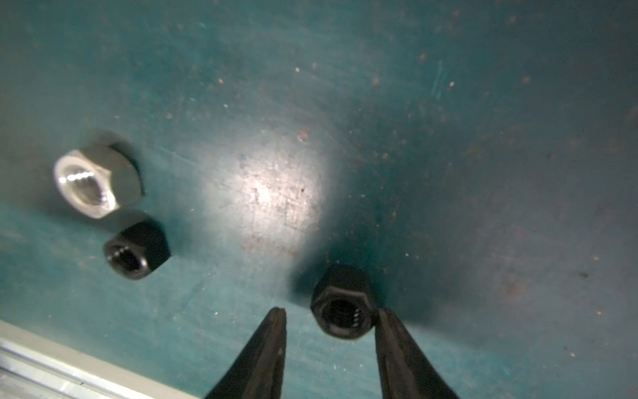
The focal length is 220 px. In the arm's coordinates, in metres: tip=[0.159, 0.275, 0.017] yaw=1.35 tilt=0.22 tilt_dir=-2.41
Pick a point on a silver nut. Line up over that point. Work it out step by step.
Silver nut: pixel (96, 176)
Spot straight below the gripper: (327, 322)
Gap right in the picture: about -0.087 m
Gap up in the picture: about 0.056 m
Picture right, in the arm's axes = (cos(yaw), sin(yaw)) = (cos(1.35), sin(1.35)) = (0.219, 0.976)
Picture up, in the arm's axes = (-sin(yaw), cos(yaw)) = (-0.976, 0.219)
Move = gap right * picture right + gap up * picture up = -0.087 * (0.219, 0.976) + 0.056 * (-0.976, 0.219) = (-0.074, -0.073) m
New position = tip + move = (0.159, 0.275) + (-0.074, -0.073) = (0.085, 0.202) m
Length of the move = sqrt((-0.074)^2 + (-0.073)^2) = 0.104 m
Lined up to begin with (within 0.02 m)? 0.104 >= 0.02, so no
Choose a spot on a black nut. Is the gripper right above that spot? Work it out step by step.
Black nut: pixel (342, 305)
Spot straight below the gripper: (327, 322)
Gap right in the picture: about 0.006 m
Gap up in the picture: about 0.012 m
Picture right, in the arm's axes = (cos(yaw), sin(yaw)) = (cos(1.35), sin(1.35)) = (0.219, 0.976)
Picture up, in the arm's axes = (-sin(yaw), cos(yaw)) = (-0.976, 0.219)
Move = gap right * picture right + gap up * picture up = 0.006 * (0.219, 0.976) + 0.012 * (-0.976, 0.219) = (-0.010, 0.008) m
New position = tip + move = (0.159, 0.275) + (-0.010, 0.008) = (0.149, 0.283) m
Length of the move = sqrt((-0.010)^2 + 0.008^2) = 0.013 m
Lined up (within 0.02 m)? 0.013 < 0.02, so yes
